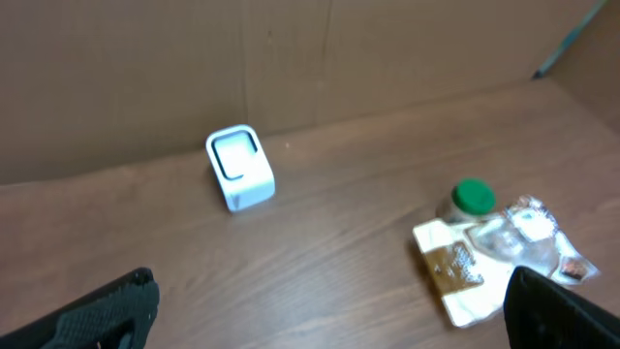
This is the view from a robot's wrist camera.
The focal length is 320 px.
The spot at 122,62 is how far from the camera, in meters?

0.455 m.

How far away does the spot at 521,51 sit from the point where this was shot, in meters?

0.766 m.

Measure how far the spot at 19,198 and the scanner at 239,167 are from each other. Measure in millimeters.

385 mm.

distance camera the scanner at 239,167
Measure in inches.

21.0 in.

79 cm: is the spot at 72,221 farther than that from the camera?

No.

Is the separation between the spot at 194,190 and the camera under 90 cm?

Yes.

